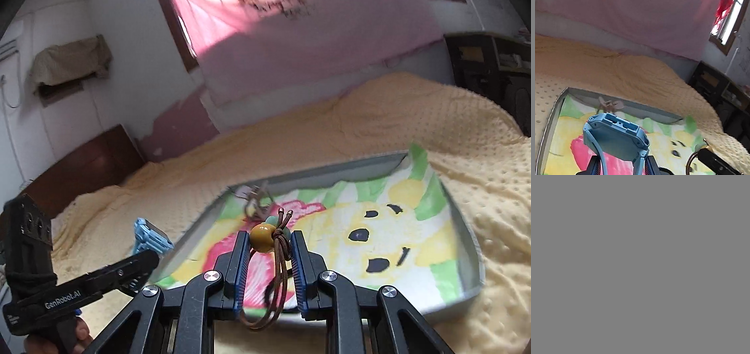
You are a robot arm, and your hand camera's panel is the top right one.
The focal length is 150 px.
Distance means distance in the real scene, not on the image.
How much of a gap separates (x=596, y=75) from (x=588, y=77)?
62 millimetres

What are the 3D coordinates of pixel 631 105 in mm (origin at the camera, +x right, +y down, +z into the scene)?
(-29, 46, 370)

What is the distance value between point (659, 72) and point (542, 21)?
87.2 centimetres

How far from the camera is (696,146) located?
346 mm

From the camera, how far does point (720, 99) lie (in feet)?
3.399

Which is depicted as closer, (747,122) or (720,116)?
(720,116)

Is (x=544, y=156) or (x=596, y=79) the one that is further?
(x=596, y=79)

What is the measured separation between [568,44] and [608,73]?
14.89 inches

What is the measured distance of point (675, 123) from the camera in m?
0.420

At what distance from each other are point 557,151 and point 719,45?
5.010 feet

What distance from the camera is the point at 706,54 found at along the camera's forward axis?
1.277 metres

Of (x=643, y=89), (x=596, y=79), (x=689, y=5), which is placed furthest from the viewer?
(x=689, y=5)

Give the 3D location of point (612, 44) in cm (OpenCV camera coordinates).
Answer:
(-20.7, -31.5, 101.8)

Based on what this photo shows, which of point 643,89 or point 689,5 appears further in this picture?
point 689,5

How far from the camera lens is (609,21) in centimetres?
93.7

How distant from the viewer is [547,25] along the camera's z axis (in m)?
0.811

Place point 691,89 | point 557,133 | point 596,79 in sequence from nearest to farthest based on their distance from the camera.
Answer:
point 557,133 < point 596,79 < point 691,89

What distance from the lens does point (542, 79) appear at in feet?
1.058

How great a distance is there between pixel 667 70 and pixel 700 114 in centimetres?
38.1

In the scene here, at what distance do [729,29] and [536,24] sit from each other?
5.601 feet

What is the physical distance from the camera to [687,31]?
111.2cm

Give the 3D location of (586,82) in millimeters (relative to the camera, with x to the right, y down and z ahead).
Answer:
(-211, -24, 536)

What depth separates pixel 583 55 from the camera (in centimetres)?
83.1
